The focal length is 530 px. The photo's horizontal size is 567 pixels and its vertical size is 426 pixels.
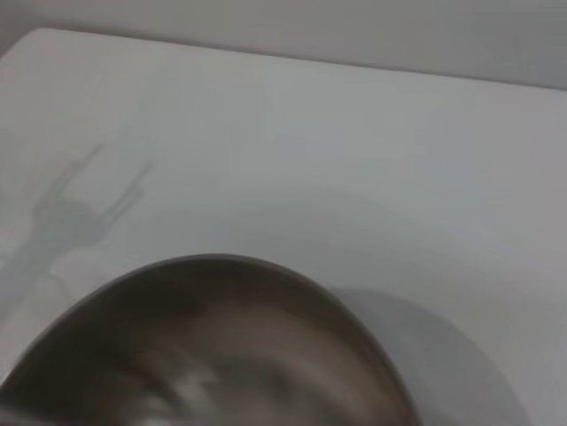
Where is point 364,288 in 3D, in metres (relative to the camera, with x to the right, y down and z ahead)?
(0.047, 0.046, 0.333)

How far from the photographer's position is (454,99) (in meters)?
0.402

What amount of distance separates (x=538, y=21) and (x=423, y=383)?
0.785 feet

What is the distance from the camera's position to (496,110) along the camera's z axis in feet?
1.263

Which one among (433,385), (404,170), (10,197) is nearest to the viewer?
(433,385)

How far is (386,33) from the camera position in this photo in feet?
1.355

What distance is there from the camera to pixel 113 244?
0.405 m

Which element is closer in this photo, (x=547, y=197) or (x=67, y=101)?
(x=547, y=197)

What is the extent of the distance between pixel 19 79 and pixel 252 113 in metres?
0.294

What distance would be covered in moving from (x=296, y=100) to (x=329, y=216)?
0.403 feet

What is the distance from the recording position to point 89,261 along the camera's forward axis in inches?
15.80

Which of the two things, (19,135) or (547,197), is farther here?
(19,135)

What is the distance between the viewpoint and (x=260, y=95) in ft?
1.508

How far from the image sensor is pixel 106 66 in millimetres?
548

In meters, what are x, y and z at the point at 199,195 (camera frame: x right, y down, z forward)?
(-0.069, -0.014, 0.411)

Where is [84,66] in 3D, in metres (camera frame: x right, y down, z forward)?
(-0.212, -0.153, 0.559)

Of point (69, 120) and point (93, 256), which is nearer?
point (93, 256)

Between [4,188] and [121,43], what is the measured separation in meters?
0.194

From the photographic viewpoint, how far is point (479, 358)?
29.4 centimetres

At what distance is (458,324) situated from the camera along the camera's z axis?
30.7cm

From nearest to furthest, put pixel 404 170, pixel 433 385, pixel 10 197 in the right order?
pixel 433 385 → pixel 404 170 → pixel 10 197

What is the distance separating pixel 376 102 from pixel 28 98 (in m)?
0.358

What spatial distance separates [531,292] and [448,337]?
5.4 cm
